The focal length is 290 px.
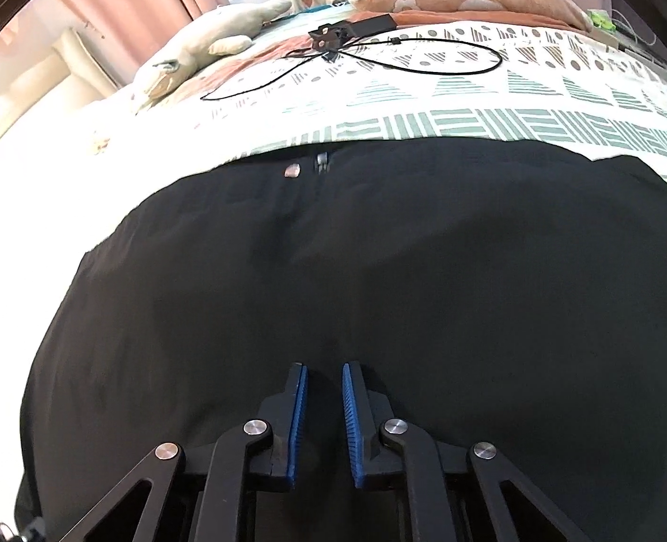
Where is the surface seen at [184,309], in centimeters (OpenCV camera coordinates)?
(-7.7, 1.9, 13.6)

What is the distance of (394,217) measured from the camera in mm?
136

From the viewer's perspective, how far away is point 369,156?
0.557ft

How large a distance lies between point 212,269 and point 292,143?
0.144m

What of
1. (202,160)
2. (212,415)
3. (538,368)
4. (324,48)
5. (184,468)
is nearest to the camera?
(184,468)

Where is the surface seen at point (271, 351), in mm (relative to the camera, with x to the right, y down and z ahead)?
(-26, 34, 118)

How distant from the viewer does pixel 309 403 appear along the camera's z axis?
0.346 feet

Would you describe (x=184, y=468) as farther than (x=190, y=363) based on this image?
No

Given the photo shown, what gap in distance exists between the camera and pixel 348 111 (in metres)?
0.244

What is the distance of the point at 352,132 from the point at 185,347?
19.7cm

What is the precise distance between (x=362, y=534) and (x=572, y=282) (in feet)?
0.422

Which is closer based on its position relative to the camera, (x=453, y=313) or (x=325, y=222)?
(x=453, y=313)

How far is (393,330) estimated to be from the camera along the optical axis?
0.358 ft

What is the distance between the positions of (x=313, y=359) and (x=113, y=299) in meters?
0.155

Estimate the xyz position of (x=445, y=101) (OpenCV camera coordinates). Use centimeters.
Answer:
(10.3, -15.9, 22.3)

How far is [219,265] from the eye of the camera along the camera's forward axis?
0.476 feet

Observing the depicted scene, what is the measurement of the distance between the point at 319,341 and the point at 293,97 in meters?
0.295

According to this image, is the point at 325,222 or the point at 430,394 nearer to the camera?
the point at 430,394

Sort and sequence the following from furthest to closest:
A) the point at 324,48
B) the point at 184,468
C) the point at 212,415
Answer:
1. the point at 324,48
2. the point at 212,415
3. the point at 184,468

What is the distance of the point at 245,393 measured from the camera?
11.1cm

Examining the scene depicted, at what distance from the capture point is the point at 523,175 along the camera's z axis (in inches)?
5.04

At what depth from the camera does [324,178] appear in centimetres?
16.8

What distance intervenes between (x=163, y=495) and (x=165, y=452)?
0.053 feet
